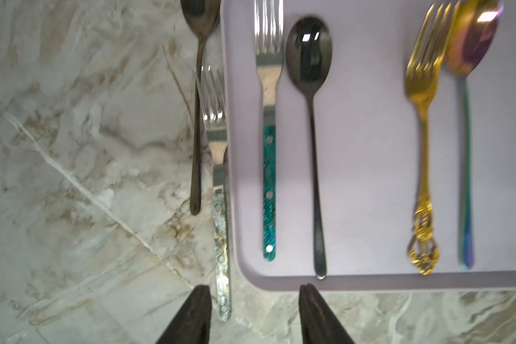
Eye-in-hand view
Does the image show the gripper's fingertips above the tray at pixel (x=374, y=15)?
No.
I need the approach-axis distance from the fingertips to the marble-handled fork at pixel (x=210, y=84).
15 centimeters.
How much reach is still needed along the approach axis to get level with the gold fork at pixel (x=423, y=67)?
14 centimeters.
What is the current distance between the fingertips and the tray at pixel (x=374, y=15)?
23 centimeters.
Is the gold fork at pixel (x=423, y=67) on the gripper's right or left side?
Right.
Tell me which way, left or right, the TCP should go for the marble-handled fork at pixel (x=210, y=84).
Left.
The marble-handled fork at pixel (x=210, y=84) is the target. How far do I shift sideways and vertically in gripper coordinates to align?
Left 5 centimeters; up 7 centimeters.
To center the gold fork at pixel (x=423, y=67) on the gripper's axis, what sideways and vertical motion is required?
Right 14 centimeters; up 9 centimeters.
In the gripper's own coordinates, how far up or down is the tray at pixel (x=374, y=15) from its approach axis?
Up 12 centimeters.
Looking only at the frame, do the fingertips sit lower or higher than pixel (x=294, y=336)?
Higher.
